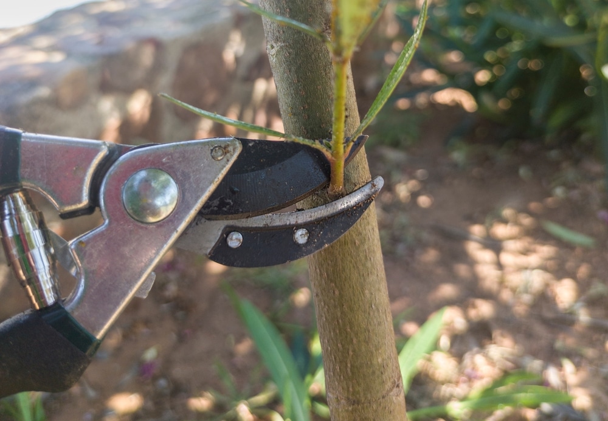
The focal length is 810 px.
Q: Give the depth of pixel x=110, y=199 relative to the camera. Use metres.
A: About 0.223 m from the camera.
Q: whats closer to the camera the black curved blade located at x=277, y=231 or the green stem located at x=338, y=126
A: The green stem is closer.
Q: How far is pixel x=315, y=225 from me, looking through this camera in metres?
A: Its depth is about 0.217 m.
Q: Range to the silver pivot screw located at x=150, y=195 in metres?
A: 0.218 m.
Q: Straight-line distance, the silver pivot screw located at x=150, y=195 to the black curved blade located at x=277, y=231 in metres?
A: The distance is about 0.036 m.
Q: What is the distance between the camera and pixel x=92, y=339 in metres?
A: Maybe 0.225 m.
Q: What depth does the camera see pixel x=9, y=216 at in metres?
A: It's about 0.230 m away.
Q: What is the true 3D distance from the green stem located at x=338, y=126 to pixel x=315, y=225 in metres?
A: ~0.040 m
